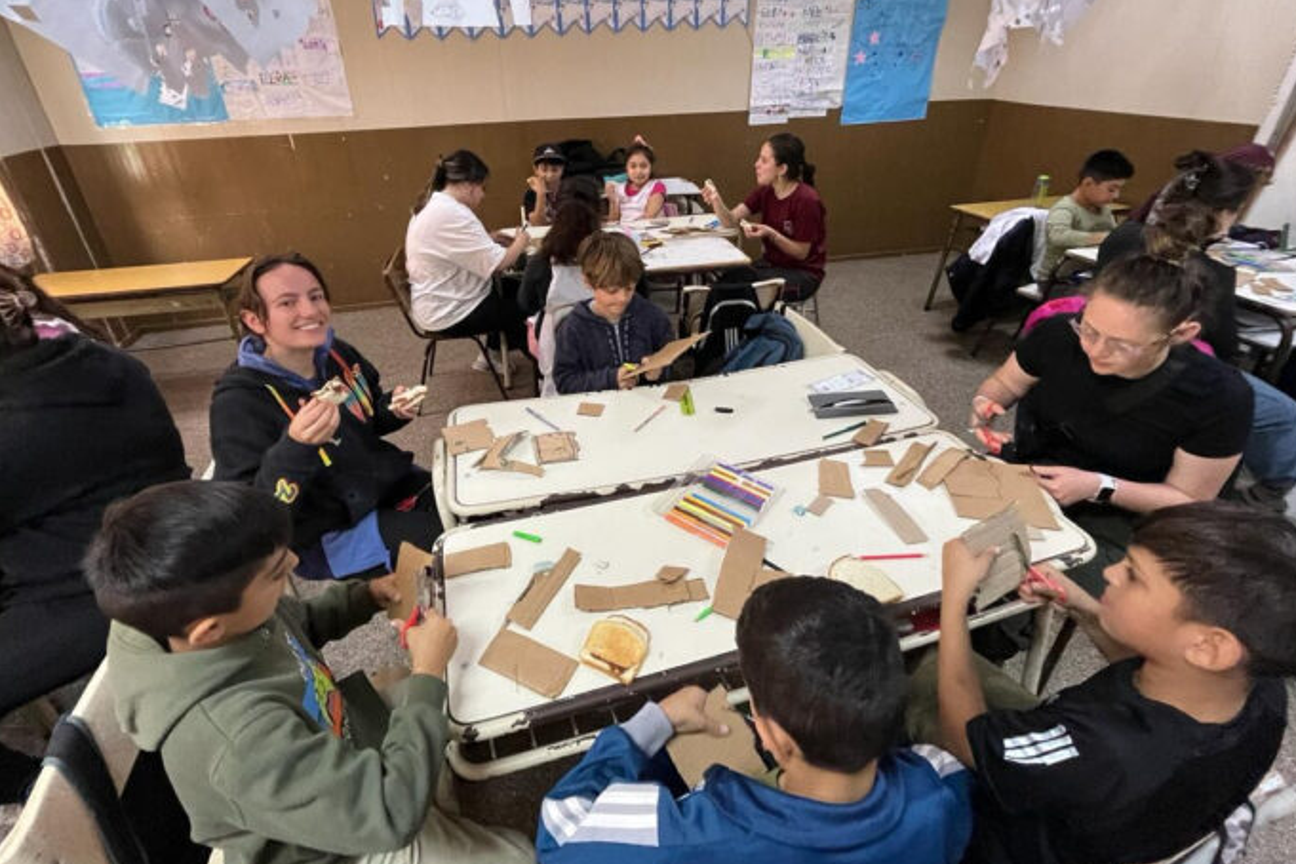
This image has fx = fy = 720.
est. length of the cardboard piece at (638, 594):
204mm
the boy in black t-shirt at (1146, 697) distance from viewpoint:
845mm
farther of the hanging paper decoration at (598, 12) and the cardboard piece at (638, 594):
the hanging paper decoration
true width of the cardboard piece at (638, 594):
38mm
